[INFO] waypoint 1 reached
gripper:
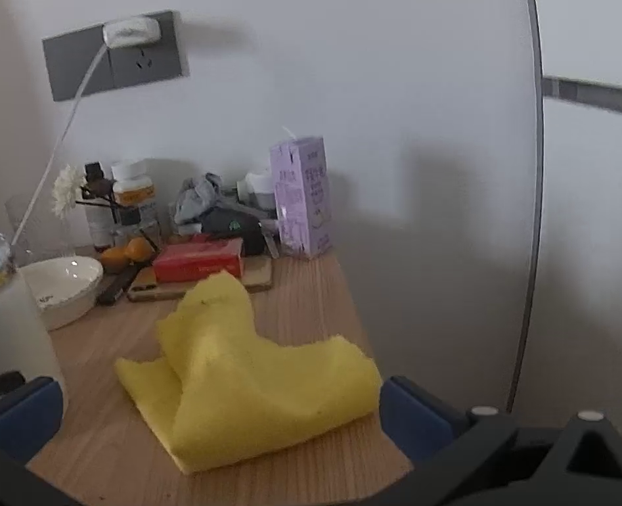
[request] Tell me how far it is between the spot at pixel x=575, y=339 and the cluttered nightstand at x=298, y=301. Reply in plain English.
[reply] That's roughly 40.5 centimeters.
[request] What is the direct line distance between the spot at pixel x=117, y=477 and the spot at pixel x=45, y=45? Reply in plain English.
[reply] Roughly 51.8 centimeters.
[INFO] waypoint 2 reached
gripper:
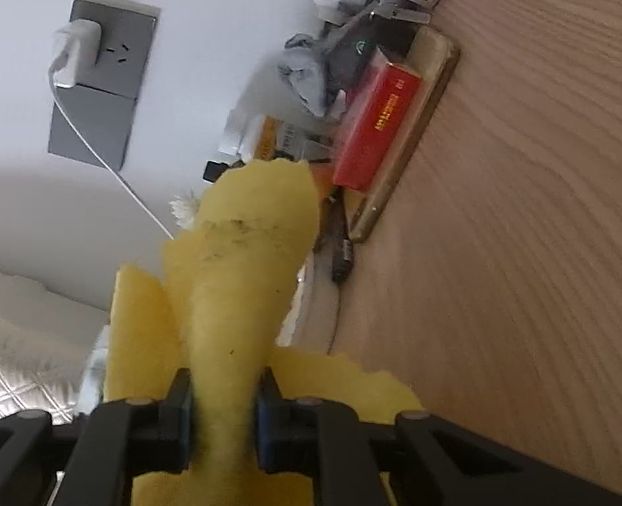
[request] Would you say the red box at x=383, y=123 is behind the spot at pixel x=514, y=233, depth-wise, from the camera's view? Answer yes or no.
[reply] yes
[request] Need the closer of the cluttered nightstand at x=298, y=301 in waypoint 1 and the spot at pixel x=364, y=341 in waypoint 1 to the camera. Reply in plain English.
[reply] The spot at pixel x=364, y=341 in waypoint 1 is closer to the camera.
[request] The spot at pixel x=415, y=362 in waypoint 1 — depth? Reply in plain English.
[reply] Roughly 72.8 centimeters from the viewpoint.
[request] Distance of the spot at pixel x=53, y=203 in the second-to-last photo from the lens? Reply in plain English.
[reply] Roughly 48.3 centimeters.
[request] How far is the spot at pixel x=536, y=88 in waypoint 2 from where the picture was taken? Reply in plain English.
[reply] It's roughly 16.5 centimeters from the lens.
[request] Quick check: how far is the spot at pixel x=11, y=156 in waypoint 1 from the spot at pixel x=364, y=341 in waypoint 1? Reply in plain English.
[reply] Straight line: 50.8 centimeters.
